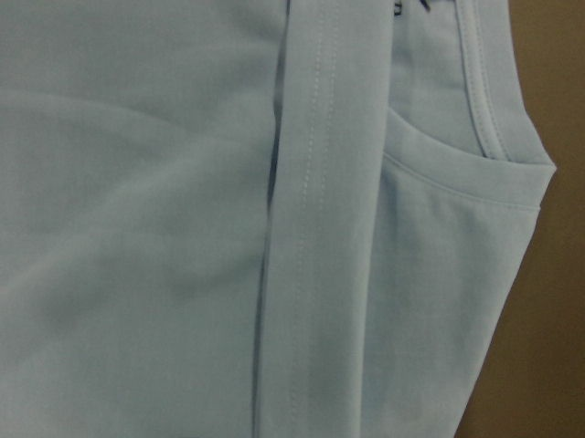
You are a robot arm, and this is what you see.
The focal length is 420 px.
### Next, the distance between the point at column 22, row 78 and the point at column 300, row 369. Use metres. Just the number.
0.161

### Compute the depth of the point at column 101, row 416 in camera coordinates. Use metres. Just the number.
0.163

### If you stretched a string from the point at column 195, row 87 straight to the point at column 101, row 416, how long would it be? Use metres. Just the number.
0.135

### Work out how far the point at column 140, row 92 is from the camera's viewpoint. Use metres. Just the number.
0.172

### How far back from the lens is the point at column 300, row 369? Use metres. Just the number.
0.168

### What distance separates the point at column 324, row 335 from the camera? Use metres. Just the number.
0.169

